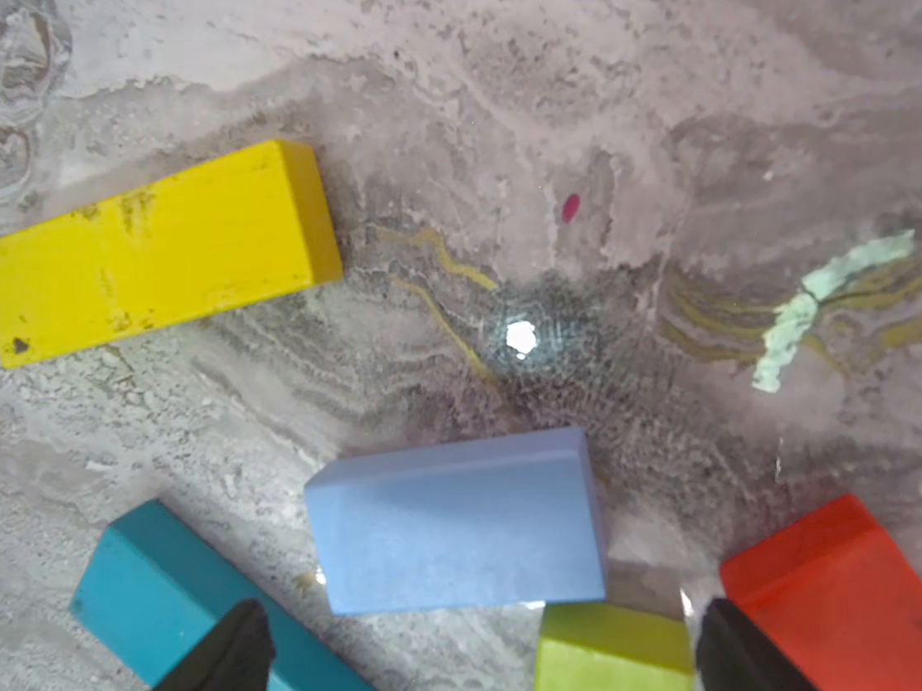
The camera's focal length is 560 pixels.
the move, not forward, that aims the claw at the light blue block @ (462, 523)? A rough figure will do.
4 millimetres to the left, then 3 millimetres up
The yellow block @ (213, 240) - right of the hand or not?
no
As seen by the hand camera, should the hand move up or down to line up on the yellow block @ (213, 240)?
up
What is the depth gap between the gripper fingertips and the light blue block @ (462, 523), along the approach direction only? A rough figure will do.
21 millimetres
